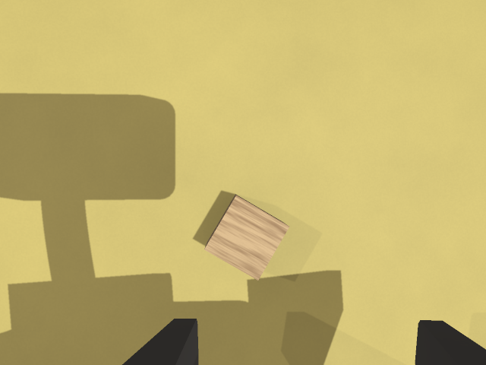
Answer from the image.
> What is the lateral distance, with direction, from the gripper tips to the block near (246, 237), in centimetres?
Left: 1.9 cm.
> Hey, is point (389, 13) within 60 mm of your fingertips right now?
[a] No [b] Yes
[a]
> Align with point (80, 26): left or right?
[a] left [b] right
[a]
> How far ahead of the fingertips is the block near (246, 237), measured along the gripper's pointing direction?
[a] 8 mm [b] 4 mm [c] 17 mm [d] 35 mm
[d]
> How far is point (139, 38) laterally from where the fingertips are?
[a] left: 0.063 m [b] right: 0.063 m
[a]
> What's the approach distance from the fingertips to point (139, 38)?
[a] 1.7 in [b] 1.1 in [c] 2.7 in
[c]
